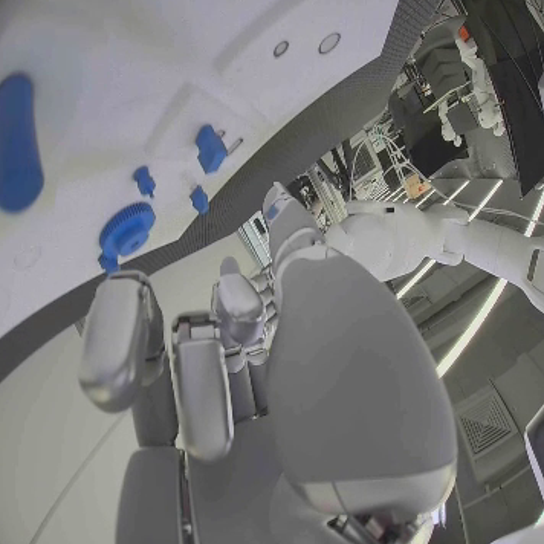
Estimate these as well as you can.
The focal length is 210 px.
the surface at <320, 113> vs the surface at <445, 129> farther: surface at <445, 129>
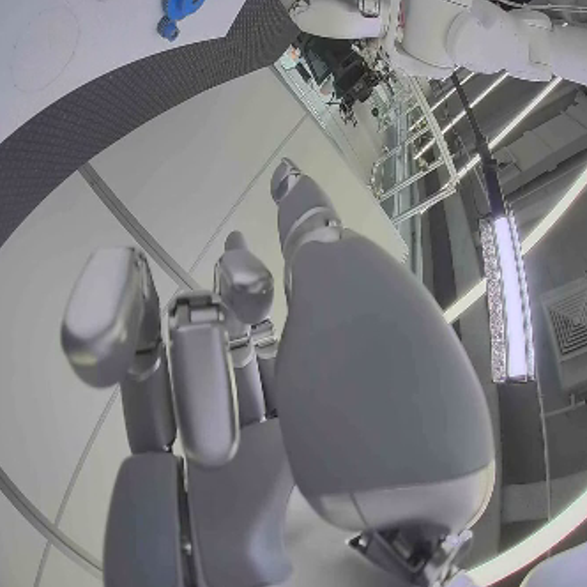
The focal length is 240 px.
the surface at <313, 126> vs the surface at <144, 165> farther: surface at <313, 126>
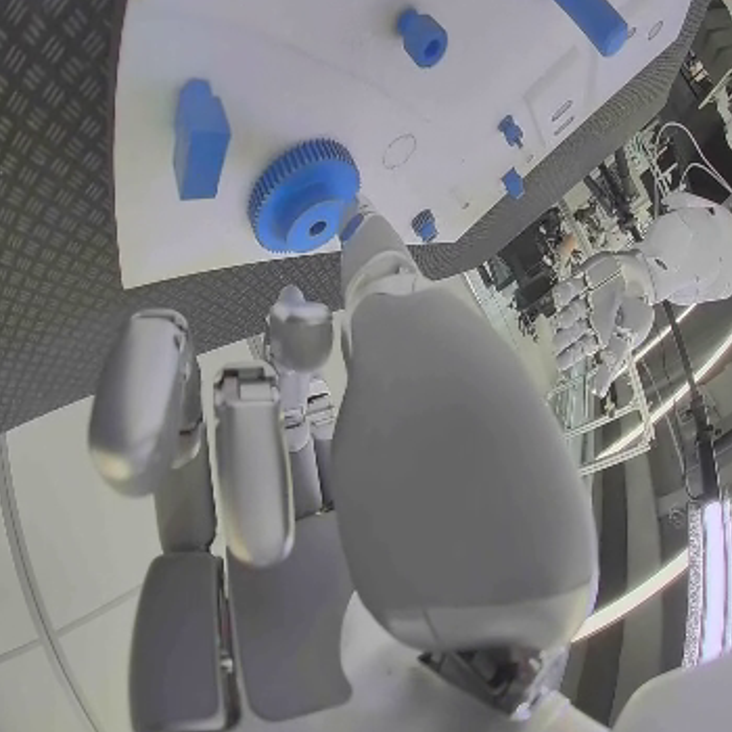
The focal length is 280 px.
the surface at <258, 275> vs the surface at <264, 57> farther: surface at <258, 275>
